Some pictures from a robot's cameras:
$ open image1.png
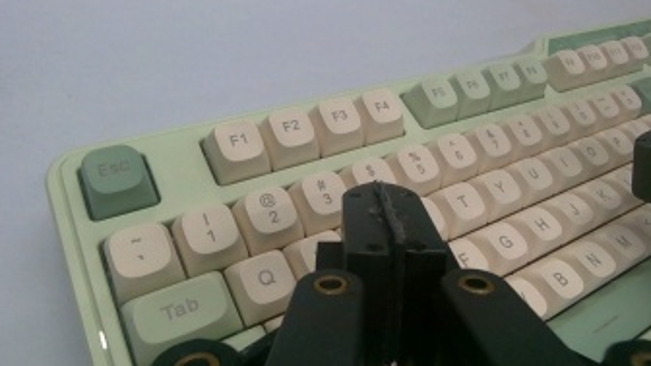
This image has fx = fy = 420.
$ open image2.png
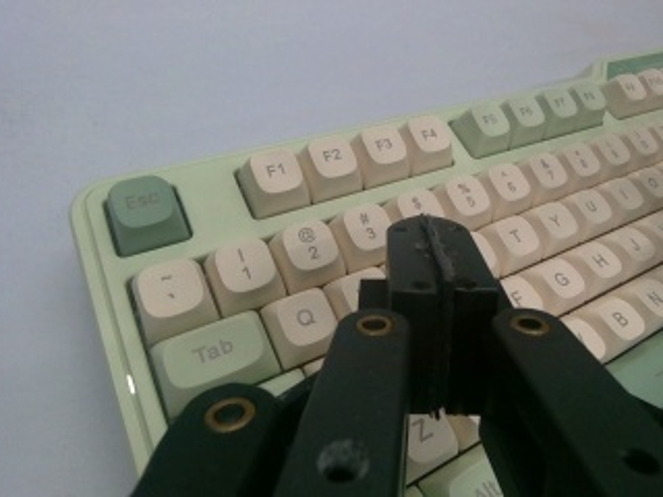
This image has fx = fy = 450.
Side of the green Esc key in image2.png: left.
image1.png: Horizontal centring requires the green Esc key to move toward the right.
